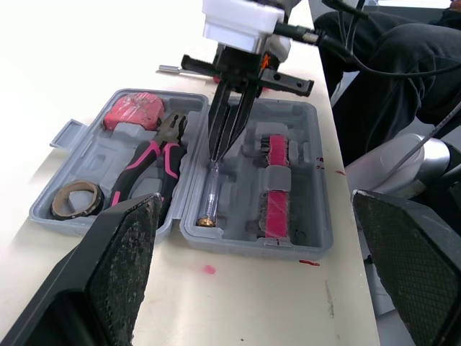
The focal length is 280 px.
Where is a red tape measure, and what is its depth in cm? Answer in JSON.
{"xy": [133, 113], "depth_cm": 30.5}
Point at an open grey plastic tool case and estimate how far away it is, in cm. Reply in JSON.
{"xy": [306, 188], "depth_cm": 25.7}
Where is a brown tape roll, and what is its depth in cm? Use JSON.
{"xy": [75, 200], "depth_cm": 23.9}
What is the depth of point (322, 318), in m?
0.204
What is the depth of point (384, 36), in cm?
68.3
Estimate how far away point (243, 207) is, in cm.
24.7
